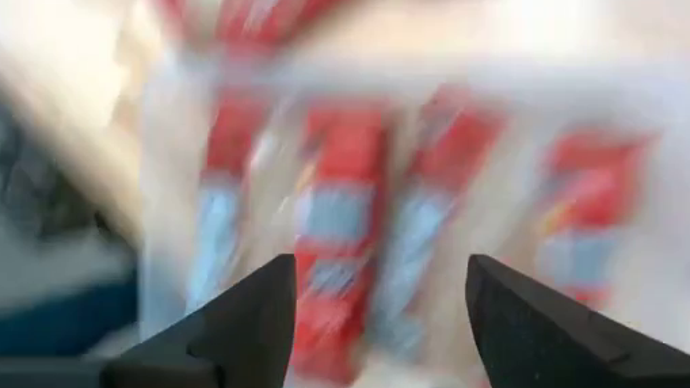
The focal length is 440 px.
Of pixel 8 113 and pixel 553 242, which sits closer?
pixel 553 242

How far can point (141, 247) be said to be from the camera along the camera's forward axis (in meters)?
0.33

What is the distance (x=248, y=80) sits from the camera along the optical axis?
11.32 inches

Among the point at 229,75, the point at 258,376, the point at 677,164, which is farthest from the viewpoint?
the point at 229,75

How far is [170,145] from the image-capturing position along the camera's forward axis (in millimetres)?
314

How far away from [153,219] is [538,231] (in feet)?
0.86

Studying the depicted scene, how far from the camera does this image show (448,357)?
0.866 ft

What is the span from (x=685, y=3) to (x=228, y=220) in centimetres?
27.6

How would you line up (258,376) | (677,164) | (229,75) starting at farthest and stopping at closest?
(229,75)
(677,164)
(258,376)

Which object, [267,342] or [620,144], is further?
[620,144]

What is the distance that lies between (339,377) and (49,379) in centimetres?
24.0

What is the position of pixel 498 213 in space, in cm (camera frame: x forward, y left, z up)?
(24.5, -8.5, -1.1)

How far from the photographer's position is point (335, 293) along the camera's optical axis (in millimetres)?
244

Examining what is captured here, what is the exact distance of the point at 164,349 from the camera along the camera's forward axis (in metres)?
0.06

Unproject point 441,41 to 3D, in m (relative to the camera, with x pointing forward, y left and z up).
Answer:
(0.245, -0.054, 0.085)

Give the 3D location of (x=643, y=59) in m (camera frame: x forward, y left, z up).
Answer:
(0.216, -0.147, 0.066)

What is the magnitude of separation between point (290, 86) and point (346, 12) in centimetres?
5.5

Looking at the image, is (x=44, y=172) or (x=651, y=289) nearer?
(x=651, y=289)

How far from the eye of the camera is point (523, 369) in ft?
0.26

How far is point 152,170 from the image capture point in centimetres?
32.1

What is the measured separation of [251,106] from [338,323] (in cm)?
14.7

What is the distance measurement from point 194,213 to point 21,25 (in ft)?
0.69

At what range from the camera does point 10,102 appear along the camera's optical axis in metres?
0.35
